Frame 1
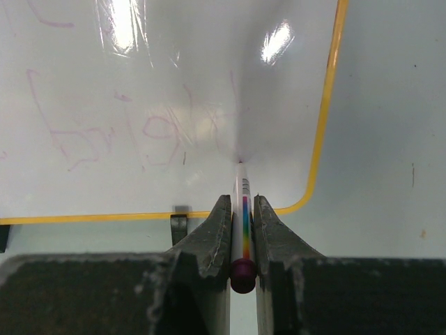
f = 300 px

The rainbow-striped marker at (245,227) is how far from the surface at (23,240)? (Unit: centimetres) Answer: 24.0
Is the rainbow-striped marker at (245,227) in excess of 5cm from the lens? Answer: Yes
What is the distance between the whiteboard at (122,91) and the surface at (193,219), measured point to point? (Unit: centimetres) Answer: 11.8
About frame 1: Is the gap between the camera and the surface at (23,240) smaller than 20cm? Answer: No
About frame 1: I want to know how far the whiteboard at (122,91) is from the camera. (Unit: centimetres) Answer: 20.0
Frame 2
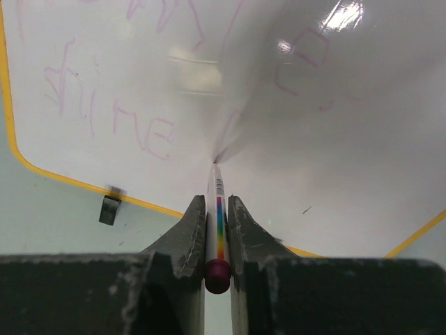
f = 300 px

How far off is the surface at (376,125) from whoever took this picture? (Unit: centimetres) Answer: 19.8
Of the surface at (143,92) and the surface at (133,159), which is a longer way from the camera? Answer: surface at (133,159)
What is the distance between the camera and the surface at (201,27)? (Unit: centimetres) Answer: 16.7
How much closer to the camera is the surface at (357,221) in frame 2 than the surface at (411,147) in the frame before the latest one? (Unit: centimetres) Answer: 4.0
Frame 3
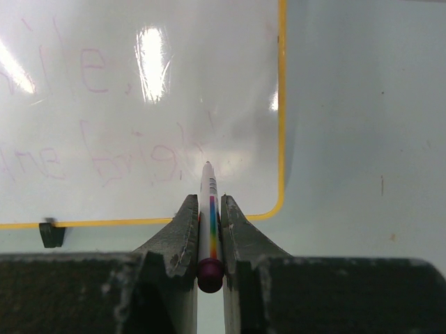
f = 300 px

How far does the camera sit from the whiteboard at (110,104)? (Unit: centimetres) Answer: 27.9
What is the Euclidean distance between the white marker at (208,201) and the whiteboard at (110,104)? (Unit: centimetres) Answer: 19.2
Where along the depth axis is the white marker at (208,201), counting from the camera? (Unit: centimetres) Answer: 13.3
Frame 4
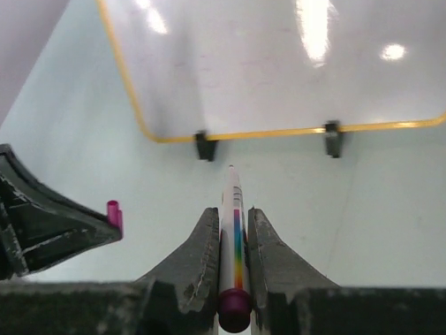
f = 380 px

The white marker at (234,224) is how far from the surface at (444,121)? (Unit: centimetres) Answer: 27.9
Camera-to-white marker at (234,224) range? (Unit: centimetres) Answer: 12.6
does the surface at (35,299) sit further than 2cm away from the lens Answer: Yes
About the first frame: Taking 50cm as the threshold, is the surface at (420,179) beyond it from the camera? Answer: No
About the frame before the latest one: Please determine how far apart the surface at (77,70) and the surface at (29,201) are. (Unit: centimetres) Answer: 16.1
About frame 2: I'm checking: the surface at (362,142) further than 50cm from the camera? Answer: No
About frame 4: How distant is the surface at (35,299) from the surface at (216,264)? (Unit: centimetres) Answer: 6.9
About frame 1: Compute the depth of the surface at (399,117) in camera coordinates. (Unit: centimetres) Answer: 30.9
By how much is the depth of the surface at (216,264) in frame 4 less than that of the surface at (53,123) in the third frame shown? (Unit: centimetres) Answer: 18.7
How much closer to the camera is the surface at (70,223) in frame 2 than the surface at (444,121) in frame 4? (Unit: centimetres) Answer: 5.2
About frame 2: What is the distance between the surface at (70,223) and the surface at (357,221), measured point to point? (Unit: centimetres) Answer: 25.5
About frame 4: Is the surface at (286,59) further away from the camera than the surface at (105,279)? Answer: No
